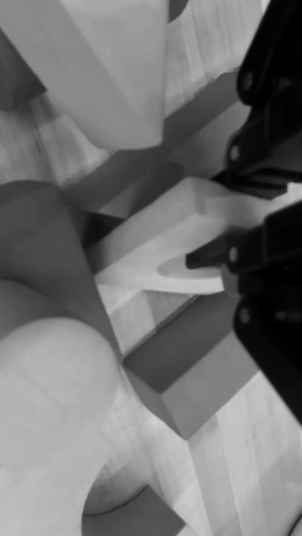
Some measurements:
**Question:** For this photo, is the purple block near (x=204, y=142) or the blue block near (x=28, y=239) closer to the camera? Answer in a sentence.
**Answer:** When the purple block near (x=204, y=142) and the blue block near (x=28, y=239) are compared by distance to the camera, the closer is the blue block.

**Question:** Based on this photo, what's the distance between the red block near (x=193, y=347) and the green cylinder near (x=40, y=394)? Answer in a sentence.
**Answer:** The red block near (x=193, y=347) and the green cylinder near (x=40, y=394) are 117mm apart.

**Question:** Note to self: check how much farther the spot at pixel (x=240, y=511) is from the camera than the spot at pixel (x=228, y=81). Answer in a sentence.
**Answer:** In this image, the spot at pixel (x=240, y=511) is behind the spot at pixel (x=228, y=81) by roughly 117mm.

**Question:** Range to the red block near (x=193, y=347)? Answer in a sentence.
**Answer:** From where the picture was taken, the red block near (x=193, y=347) is about 202mm away.

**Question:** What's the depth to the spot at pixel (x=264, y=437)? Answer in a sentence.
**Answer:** In camera coordinates, the spot at pixel (x=264, y=437) has a depth of 306mm.

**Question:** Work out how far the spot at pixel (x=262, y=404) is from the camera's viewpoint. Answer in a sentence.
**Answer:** The distance between the lens and the spot at pixel (x=262, y=404) is 294mm.

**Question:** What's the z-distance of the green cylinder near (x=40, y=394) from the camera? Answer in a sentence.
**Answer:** Relative to the camera, the green cylinder near (x=40, y=394) sits at a depth of 95mm.

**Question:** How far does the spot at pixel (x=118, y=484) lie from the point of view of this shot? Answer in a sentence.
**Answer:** The camera's distance to the spot at pixel (x=118, y=484) comes out to 231mm.

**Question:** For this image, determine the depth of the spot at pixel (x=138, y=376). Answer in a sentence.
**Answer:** Relative to the camera, the spot at pixel (x=138, y=376) sits at a depth of 201mm.

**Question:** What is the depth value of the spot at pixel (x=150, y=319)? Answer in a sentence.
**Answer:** The distance from the camera to the spot at pixel (x=150, y=319) is 220mm.

